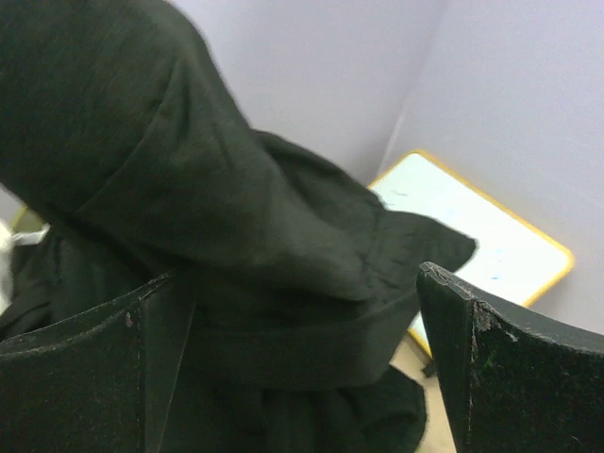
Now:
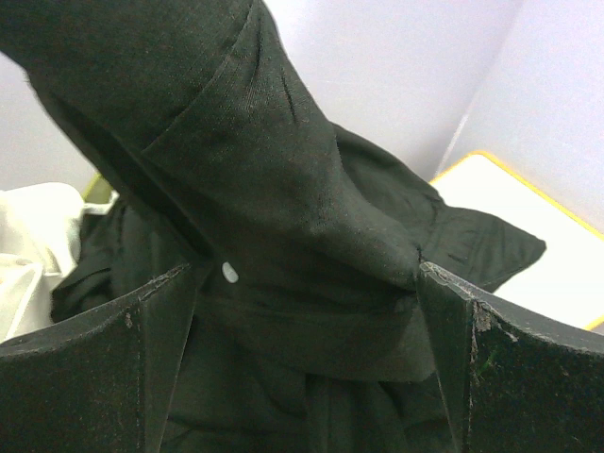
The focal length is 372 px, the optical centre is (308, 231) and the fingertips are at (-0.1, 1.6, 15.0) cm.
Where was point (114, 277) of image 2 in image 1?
[55, 312]
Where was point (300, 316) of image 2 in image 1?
[254, 334]
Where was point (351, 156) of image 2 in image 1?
[295, 166]
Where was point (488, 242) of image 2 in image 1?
[426, 243]
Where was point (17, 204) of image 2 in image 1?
out of view
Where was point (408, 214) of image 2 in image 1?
[352, 221]
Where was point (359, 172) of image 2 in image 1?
[303, 181]
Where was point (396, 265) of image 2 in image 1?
[341, 280]
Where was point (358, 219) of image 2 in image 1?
[300, 244]
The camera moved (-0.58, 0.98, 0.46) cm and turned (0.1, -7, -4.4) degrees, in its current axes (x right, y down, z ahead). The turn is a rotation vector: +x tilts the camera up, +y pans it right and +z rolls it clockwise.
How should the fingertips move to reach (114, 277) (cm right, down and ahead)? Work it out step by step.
Same point in image 1: (55, 312)
Lens distortion: small
Without the rotation = (55, 312) rotated by (-0.1, 7, 4.4) degrees = (112, 290)
Disparity in y = 290 - 277 = 13 px
Pixels from centre = 290 - 231 = 59 px
Depth = (focal length × move down - pixels from centre × move ahead) / disparity = (372 × 0.98 - 59 × 0.46) / 13 = (364.56 - 27.14) / 13 = 337.42 / 13 = 26.0 cm
Right of the camera ≈ -13.7 cm
Down from the camera ≈ 3.3 cm
From the fingertips = (right, down, depth) - fingertips = (-13.7, 3.3, 26.0) - (-0.1, 1.6, 15.0) = (-13.6, 1.7, 11.0) cm
Is that point where the fingertips would close? no
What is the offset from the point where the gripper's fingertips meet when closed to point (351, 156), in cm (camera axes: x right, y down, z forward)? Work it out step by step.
Same point in image 1: (295, 166)
Lens distortion: small, but the point shifts too little to triangulate reliably
Depth by eye ≈ 32.5 cm
Right of the camera = (x - centre x) × depth / focal length = (351 - 308) × 32.5 / 372 = 3.8 cm
Down from the camera = (y - centre y) × depth / focal length = (156 - 231) × 32.5 / 372 = -6.6 cm
From the fingertips = (right, down, depth) - fingertips = (3.8, -6.6, 32.5) - (-0.1, 1.6, 15.0) = (3.9, -8.2, 17.5) cm
Is that point where the fingertips would close? no
